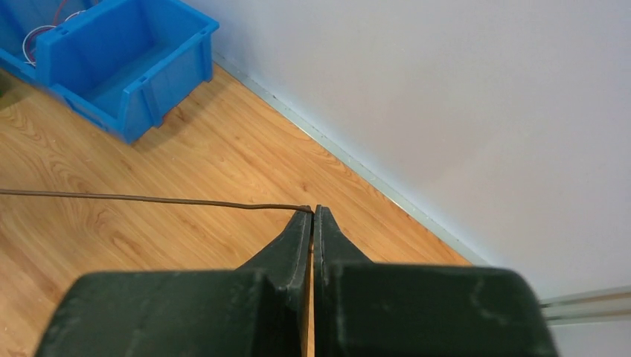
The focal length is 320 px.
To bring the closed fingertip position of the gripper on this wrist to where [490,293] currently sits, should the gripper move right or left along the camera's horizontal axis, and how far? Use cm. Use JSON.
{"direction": "right", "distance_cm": 2.4}

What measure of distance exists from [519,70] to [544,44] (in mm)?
33

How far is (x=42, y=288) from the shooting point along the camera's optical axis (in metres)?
0.408

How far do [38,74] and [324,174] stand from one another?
0.470 metres

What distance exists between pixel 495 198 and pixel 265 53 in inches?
17.86

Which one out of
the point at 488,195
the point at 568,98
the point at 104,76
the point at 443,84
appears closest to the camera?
the point at 568,98

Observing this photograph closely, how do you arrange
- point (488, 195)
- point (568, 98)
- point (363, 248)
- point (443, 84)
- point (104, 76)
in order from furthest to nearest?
point (104, 76) → point (363, 248) → point (488, 195) → point (443, 84) → point (568, 98)

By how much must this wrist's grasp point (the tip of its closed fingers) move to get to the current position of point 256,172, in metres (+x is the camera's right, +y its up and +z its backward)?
(-0.090, 0.026, -0.399)

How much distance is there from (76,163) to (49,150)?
48 mm

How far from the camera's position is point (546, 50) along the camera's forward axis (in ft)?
1.036

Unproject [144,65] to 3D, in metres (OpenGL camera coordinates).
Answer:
(-0.318, 0.212, -0.601)

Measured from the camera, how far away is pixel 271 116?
0.610m

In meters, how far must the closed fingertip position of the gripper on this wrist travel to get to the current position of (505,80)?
0.331

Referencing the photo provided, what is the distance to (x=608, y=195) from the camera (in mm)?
367

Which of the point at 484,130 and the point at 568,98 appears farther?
the point at 484,130

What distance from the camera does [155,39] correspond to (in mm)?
619

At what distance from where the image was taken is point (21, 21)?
543 millimetres

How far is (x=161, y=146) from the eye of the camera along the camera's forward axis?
1.754ft

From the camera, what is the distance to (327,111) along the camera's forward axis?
1.896 feet

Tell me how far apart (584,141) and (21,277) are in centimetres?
69.8

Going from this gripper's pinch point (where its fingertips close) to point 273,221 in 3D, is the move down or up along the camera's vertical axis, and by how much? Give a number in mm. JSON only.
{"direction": "down", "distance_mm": 54}

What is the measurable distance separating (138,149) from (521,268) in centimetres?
66.6

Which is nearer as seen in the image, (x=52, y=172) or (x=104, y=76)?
(x=52, y=172)

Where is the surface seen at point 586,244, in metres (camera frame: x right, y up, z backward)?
(0.369, -0.091, -0.424)

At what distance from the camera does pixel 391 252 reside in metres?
0.530

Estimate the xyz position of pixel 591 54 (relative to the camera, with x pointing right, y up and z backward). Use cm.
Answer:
(26.2, 11.4, -29.6)

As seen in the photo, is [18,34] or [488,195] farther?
[18,34]
